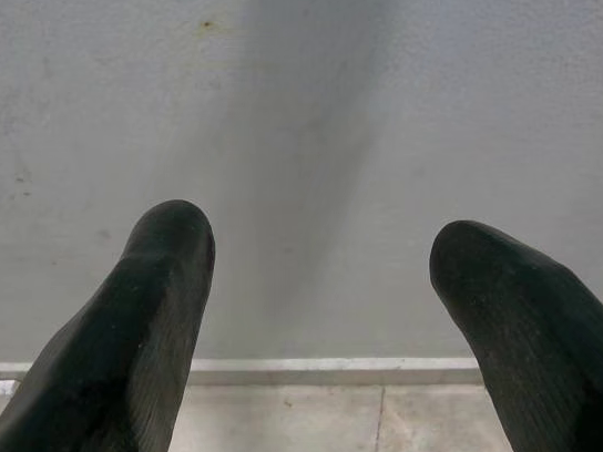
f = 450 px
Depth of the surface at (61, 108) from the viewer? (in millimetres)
316 mm.

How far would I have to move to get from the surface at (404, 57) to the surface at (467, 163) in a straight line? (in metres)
0.112 m.

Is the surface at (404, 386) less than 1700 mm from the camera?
Yes.

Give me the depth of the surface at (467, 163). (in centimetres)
35.6 cm.

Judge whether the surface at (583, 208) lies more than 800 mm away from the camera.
No.

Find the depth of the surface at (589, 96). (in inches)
12.2 in.

